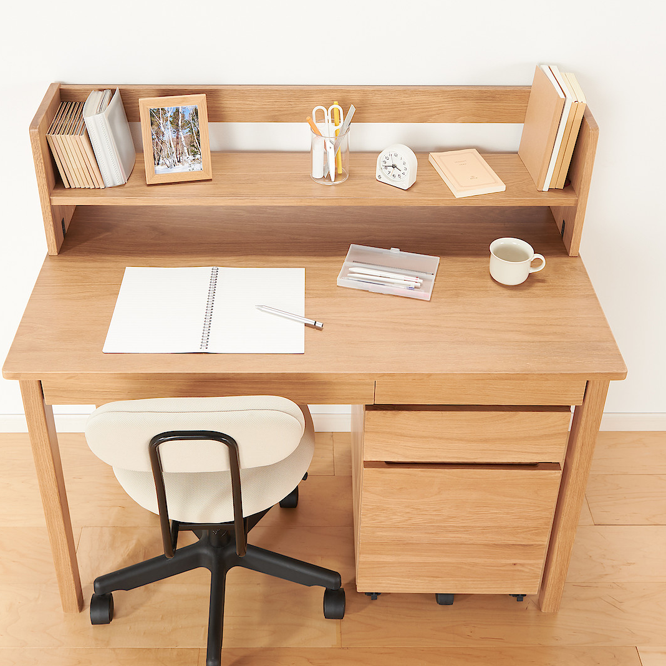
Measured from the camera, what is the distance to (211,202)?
1.75 m

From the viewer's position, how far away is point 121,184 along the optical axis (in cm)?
179

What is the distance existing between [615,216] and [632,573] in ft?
3.06

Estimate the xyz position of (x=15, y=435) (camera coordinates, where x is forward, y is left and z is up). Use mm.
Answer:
(2459, 985, -319)

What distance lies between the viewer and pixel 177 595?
1998 mm

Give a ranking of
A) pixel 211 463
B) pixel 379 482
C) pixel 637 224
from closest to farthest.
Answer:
pixel 211 463 < pixel 379 482 < pixel 637 224

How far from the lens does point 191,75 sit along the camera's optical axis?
185cm

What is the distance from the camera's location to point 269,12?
1780 mm

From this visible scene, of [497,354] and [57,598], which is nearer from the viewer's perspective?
[497,354]

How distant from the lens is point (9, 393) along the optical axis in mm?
2409

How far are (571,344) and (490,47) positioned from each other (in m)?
0.71

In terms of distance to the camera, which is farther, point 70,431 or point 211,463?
point 70,431

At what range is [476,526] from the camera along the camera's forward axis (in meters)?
1.81

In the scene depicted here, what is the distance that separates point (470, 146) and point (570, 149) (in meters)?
0.28

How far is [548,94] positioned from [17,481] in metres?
1.77

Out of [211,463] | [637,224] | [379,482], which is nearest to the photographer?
[211,463]

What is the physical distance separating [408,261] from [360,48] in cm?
49

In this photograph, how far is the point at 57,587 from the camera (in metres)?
2.01

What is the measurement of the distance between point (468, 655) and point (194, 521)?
757mm

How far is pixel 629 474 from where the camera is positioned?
239 centimetres

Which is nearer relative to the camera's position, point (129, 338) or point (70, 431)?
point (129, 338)

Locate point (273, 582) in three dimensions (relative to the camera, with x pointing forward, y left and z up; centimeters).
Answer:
(204, 15, -64)

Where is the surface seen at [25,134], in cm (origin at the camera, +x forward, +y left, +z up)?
(194, 75, 48)
